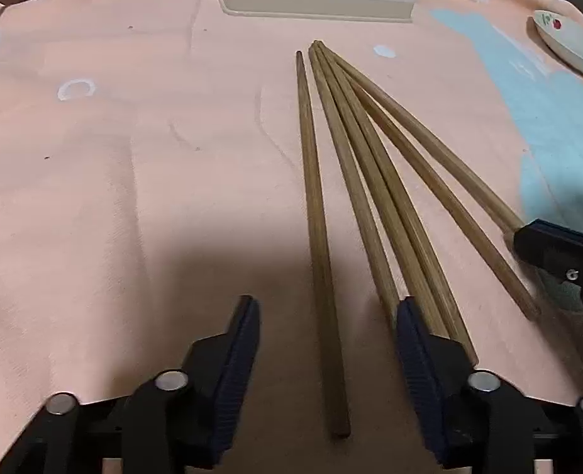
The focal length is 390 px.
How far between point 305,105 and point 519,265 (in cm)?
14.8

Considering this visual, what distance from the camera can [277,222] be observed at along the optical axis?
166 millimetres

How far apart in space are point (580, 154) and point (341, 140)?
21.3cm

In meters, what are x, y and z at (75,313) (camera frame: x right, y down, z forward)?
(-0.082, 0.030, 0.128)

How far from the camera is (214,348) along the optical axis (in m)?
0.092

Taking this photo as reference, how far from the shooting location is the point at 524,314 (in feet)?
0.503

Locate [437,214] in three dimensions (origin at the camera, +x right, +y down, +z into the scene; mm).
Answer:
(72, -11, 183)

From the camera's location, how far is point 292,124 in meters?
0.208

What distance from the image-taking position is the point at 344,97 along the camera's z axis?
22.5cm

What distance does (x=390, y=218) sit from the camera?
0.173 meters

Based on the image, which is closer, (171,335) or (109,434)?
(109,434)

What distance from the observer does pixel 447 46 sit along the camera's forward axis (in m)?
0.318

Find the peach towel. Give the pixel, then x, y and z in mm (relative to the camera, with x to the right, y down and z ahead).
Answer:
[104,192], at (-86, -19, 161)

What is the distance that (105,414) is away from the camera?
0.076 metres

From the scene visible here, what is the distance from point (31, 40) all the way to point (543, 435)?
14.30 inches

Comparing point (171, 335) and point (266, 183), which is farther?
point (266, 183)

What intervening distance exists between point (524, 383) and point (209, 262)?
0.140m

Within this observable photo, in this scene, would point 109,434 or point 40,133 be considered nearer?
point 109,434
